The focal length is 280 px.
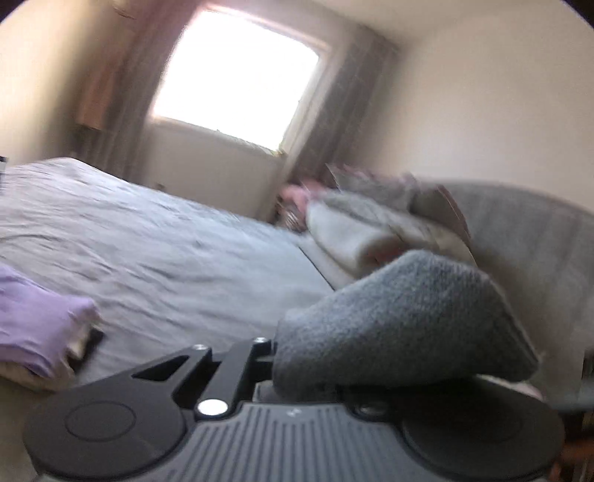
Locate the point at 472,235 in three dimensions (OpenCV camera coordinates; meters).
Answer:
(0.812, -0.117, 1.067)

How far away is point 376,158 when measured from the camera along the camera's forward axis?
2.248m

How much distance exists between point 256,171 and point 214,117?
67.9 cm

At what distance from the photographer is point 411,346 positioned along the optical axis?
0.064 m

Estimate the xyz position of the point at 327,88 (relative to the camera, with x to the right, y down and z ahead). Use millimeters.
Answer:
(319, -1595, 2193)

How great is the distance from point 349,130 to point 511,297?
215.8cm

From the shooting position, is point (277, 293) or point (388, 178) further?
point (388, 178)

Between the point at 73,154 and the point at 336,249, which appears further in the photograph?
the point at 73,154

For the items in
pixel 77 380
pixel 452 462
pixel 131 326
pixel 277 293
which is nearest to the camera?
pixel 452 462

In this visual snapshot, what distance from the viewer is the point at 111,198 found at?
3.023 ft

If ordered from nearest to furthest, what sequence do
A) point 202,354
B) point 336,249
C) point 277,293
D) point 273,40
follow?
point 202,354 < point 277,293 < point 336,249 < point 273,40

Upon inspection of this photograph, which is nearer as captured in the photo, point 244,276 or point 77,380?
point 77,380

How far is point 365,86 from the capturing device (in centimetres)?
228.3

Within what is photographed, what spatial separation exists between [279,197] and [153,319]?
6.878 feet

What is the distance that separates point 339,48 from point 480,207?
2.220 m

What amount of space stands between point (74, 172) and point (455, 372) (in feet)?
5.141

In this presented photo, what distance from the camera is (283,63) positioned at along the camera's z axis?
2.253 meters

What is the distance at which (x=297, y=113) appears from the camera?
93.92 inches

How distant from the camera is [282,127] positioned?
2.501m

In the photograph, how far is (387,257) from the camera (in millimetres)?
842

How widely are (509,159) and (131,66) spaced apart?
2883mm

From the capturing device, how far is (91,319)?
0.277 m

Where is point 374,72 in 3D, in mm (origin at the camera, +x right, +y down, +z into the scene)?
(823, -1915, 2246)
